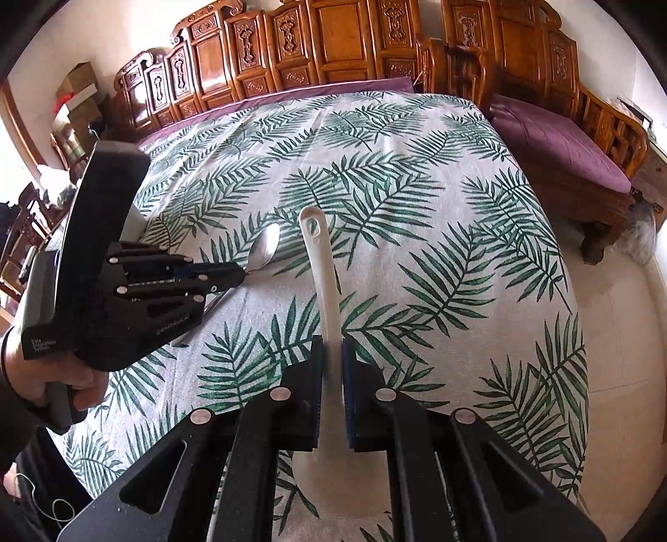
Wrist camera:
Q: The spot at column 488, row 276 from the white spatula at column 321, row 259, distance?
(A) 24.8 cm (B) 13.9 cm
A: B
Q: please estimate depth for the white spatula at column 321, row 259
(A) 13.8 cm (B) 26.1 cm
A: A
Q: distance from camera to the spot at column 164, row 426?
(A) 27.6 cm (B) 50.3 cm (C) 15.2 cm
A: C
Q: Not the pixel distance, the real one: how far is the spot at column 314, row 121 from the spot at column 164, row 426?
(A) 47.2 cm (B) 68.4 cm
A: A
Q: What is the direct line distance between the spot at column 281, row 272 and the spot at column 154, row 299?
(A) 7.0 cm (B) 4.4 cm (C) 11.1 cm (D) 17.8 cm
A: C
